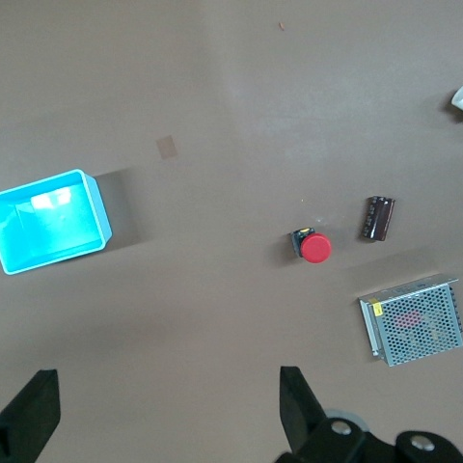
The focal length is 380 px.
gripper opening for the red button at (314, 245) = 3.8 cm
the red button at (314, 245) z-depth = 47.9 cm
